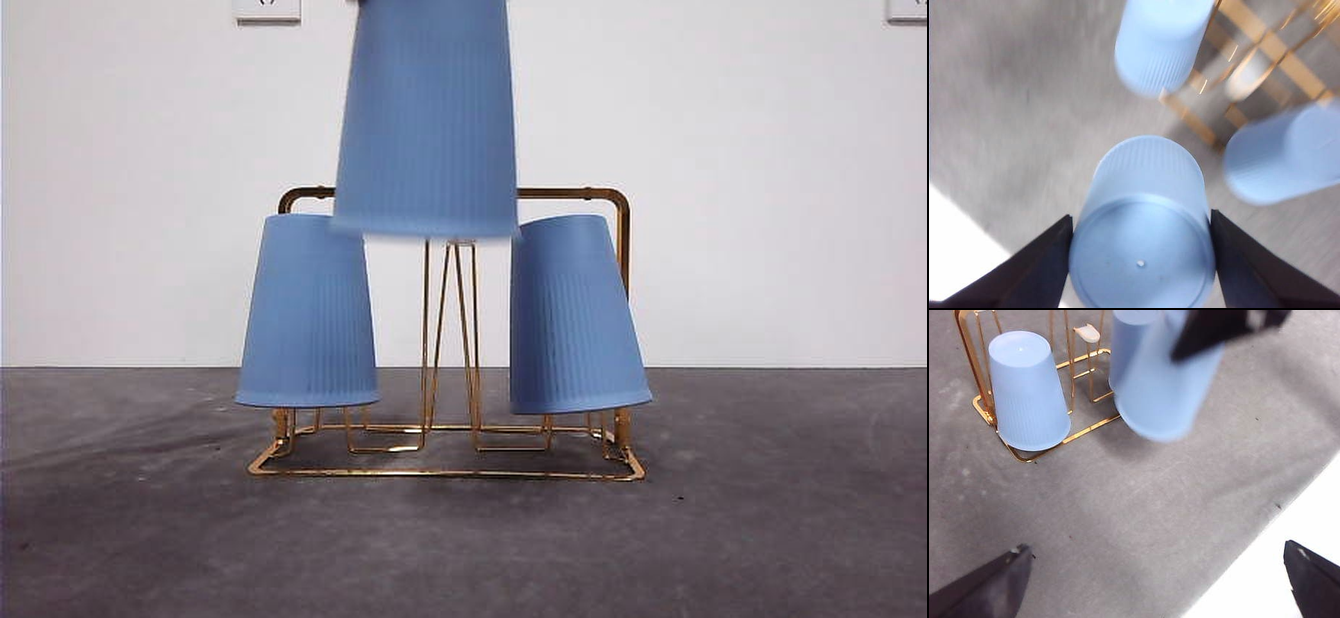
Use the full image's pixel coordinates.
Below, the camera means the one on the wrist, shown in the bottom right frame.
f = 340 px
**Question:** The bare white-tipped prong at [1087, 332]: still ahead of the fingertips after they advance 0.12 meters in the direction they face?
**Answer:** Yes

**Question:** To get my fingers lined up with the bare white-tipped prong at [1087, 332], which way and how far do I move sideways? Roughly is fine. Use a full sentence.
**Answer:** To be in line with the bare white-tipped prong at [1087, 332], the fingertips should slide 8 centimeters left.

